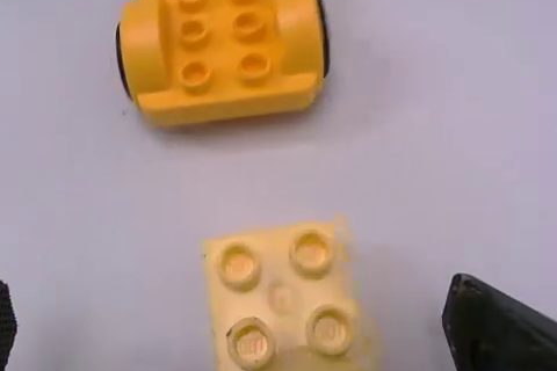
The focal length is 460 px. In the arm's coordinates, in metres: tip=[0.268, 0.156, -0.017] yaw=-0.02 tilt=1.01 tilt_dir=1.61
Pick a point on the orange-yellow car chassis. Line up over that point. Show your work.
Orange-yellow car chassis: pixel (225, 22)
Spot straight below the gripper: (228, 306)
Error right in the image: about -0.001 m
Error up in the image: about 0.080 m
Image right, in the arm's axes = (cos(yaw), sin(yaw)) = (cos(-0.02), sin(-0.02)) = (1.000, -0.020)
Image up, in the arm's axes = (-sin(yaw), cos(yaw)) = (0.020, 1.000)
Move = error right * image right + error up * image up = -0.001 * (1.000, -0.020) + 0.080 * (0.020, 1.000) = (0.001, 0.080) m
Goal = tip + move = (0.268, 0.156) + (0.001, 0.080) = (0.269, 0.236) m
Distance to move = sqrt(0.001^2 + 0.080^2) = 0.080 m
Already lined up (within 0.02 m)? 0.080 >= 0.02, so no
